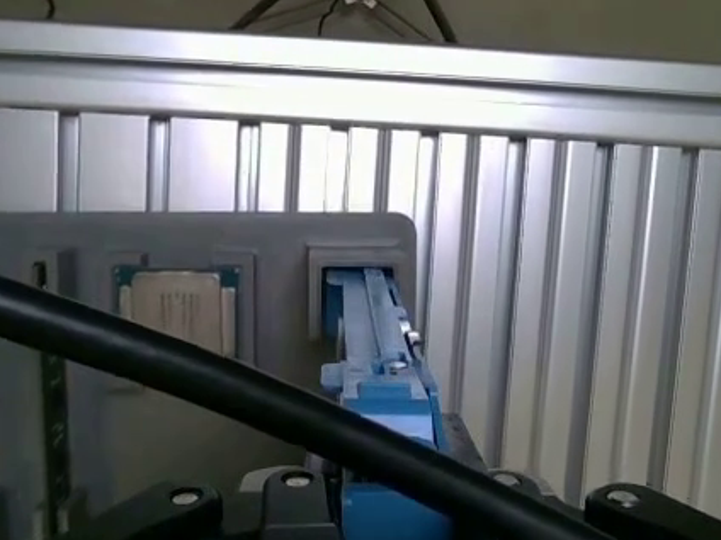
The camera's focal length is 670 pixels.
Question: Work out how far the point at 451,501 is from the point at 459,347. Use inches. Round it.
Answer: Approximately 9 in

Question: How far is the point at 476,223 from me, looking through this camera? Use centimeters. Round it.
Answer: Approximately 31 cm

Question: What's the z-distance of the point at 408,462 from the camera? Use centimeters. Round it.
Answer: Approximately 9 cm

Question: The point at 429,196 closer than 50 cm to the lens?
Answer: Yes

